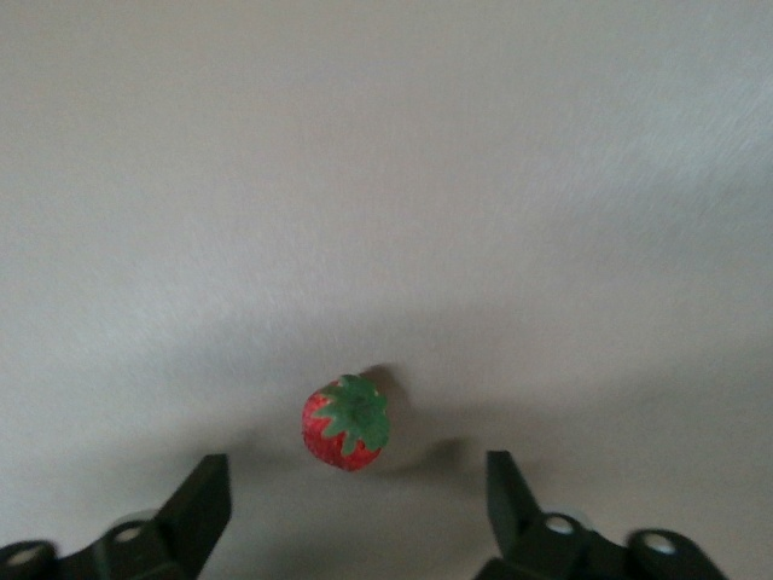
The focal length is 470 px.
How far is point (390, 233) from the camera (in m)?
0.173
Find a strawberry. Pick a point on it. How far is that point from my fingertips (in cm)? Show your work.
Where the fingertips would meet: at (358, 462), depth: about 16.4 cm
Strawberry: at (344, 416), depth: about 15.6 cm
Forward = object depth - fingertip depth = 15.6 - 16.4 = -0.8 cm
Right of the fingertips: about -0.4 cm
Down from the fingertips: about -1.8 cm
Straight-line distance = sqrt(forward^2 + right^2 + down^2) = sqrt((-0.8)^2 + (-0.4)^2 + (-1.8)^2) = 2.0 cm
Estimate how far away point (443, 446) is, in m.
0.174
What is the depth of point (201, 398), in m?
0.192
